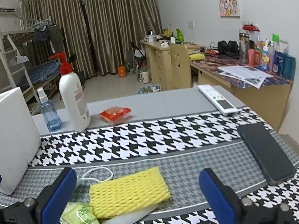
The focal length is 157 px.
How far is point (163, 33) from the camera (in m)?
2.591
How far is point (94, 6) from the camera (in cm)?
273.0
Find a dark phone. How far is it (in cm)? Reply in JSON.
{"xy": [266, 153], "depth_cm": 21.5}
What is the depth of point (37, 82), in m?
2.519
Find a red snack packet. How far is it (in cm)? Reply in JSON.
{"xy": [115, 115], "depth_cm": 37.7}
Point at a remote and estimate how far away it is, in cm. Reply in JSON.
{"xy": [217, 102], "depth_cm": 38.1}
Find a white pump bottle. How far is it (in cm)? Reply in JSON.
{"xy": [73, 102], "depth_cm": 33.3}
